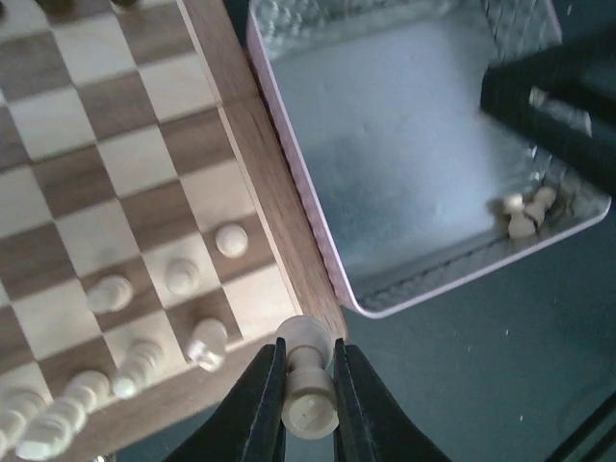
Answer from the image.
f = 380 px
1. Which of the spot at column 206, row 362 and the spot at column 601, row 373 is at the front, depth-wise? Use a full sentence.
Measured from the camera, the closer of the spot at column 206, row 362 and the spot at column 601, row 373 is the spot at column 206, row 362.
2. what is distance of the spot at column 238, row 251 to the camera
A rough figure will do. Use a full sentence.
From the viewpoint of this photo, the spot at column 238, row 251 is 0.19 meters away.
3. Tell me the distance from the camera to the spot at column 203, row 222. A rough figure will do. Use a full sentence.
The camera sees the spot at column 203, row 222 at a depth of 0.19 meters.
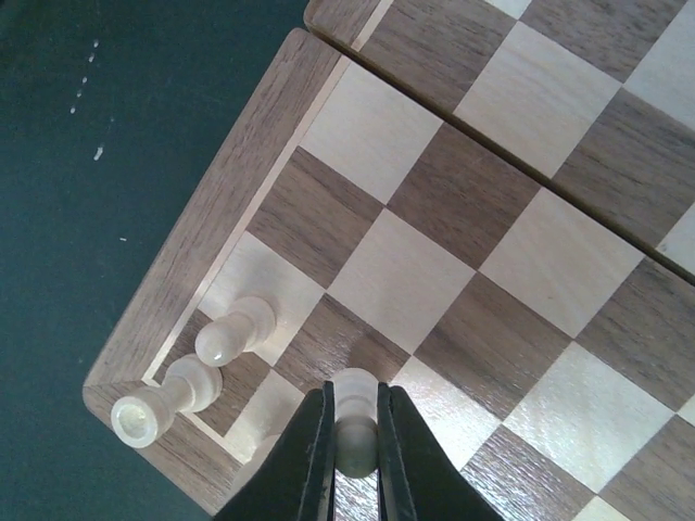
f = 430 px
4. Which of the spot at column 418, row 61 and the spot at column 272, row 27 is at the front, depth-wise? Use a full sentence.
Measured from the camera, the closer of the spot at column 418, row 61 and the spot at column 272, row 27 is the spot at column 418, row 61.
5. what is distance of the spot at column 563, row 109 to the camera
A rough figure will do. Use a full sentence.
From the viewpoint of this photo, the spot at column 563, row 109 is 0.11 meters away.
6. Tell me the distance from the camera to the spot at column 681, row 346. A rough figure will do. Use a full sentence.
The camera sees the spot at column 681, row 346 at a depth of 0.11 meters.
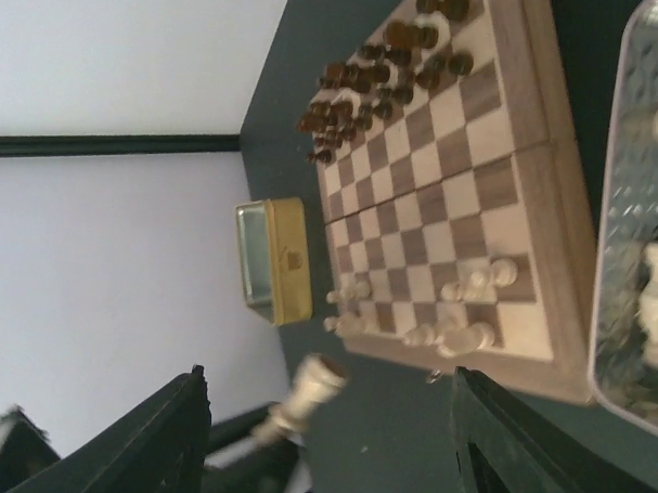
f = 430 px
7. Which of the spot at column 157, row 398 and the spot at column 398, row 262 is at the front, depth-wise? Use a full sentence.
Measured from the camera, the closer of the spot at column 157, row 398 and the spot at column 398, row 262 is the spot at column 157, row 398.
8. what is distance of the spot at column 553, row 213 to the camera
A rough figure will do. Use a full sentence.
From the viewpoint of this photo, the spot at column 553, row 213 is 0.23 meters away.
9. Tell me the distance from the camera to the spot at column 295, row 178. A rough figure will do. Use a full sentence.
The camera sees the spot at column 295, row 178 at a depth of 0.62 meters.
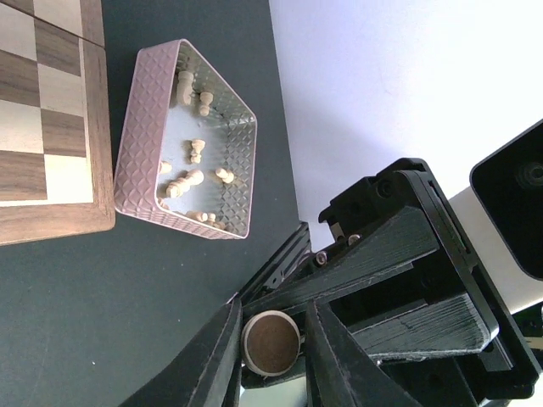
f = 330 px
10. Which of the spot at column 427, row 365 and the spot at column 478, row 191 is at the front, depth-wise? Use a full sentence.
Measured from the camera, the closer of the spot at column 427, row 365 and the spot at column 478, row 191 is the spot at column 478, row 191.
11. what is distance of the spot at column 186, row 30 to the camera
A rough figure will do. Use a full sentence.
From the viewpoint of this photo, the spot at column 186, row 30 is 0.40 meters away.
12. Tell me the distance from the camera to the spot at column 288, row 220. A rough figure will do. Use a full sentence.
The camera sees the spot at column 288, row 220 at a depth of 0.70 meters.
